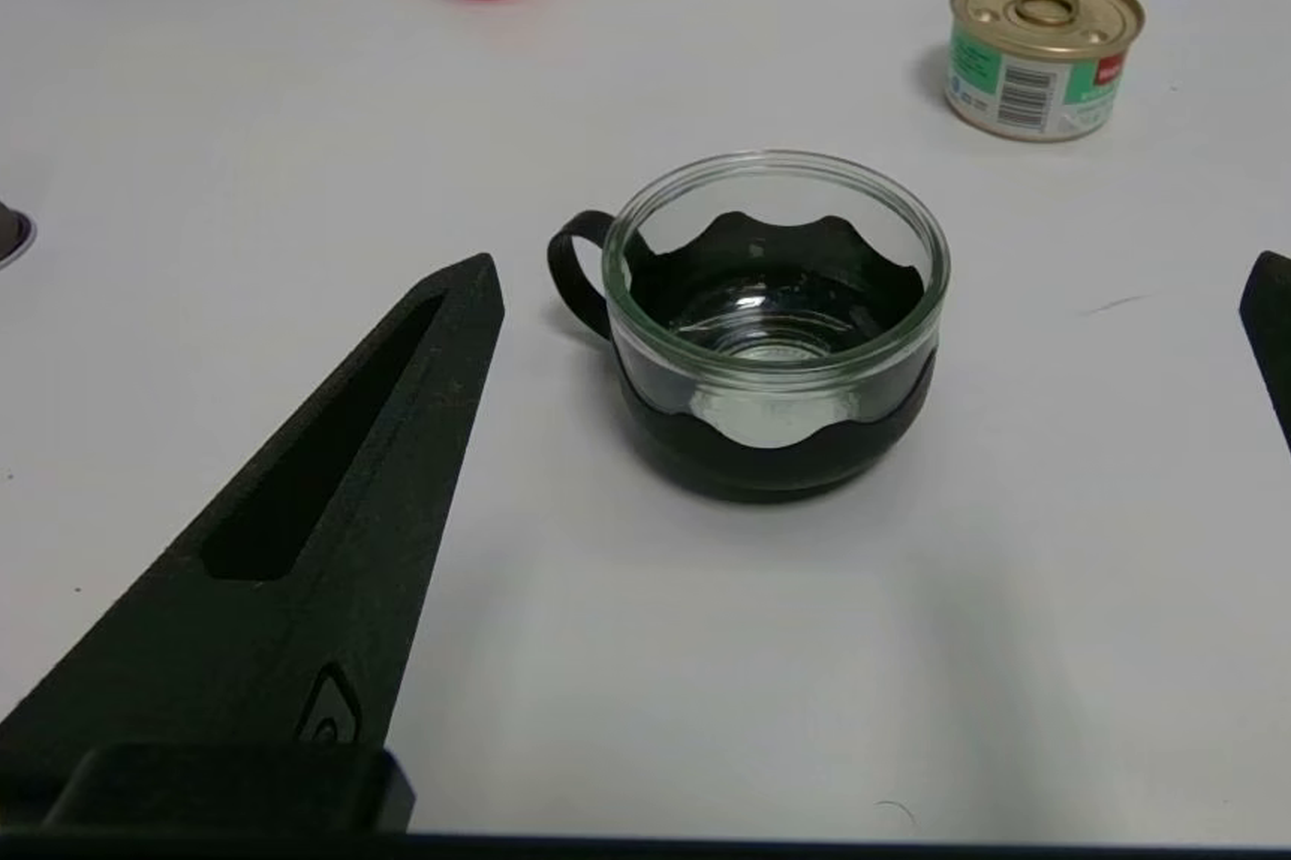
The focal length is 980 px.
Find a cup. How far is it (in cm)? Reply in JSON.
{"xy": [773, 270], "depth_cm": 25.4}
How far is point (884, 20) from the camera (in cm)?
40.6
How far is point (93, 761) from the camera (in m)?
0.06
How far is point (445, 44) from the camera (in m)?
0.39
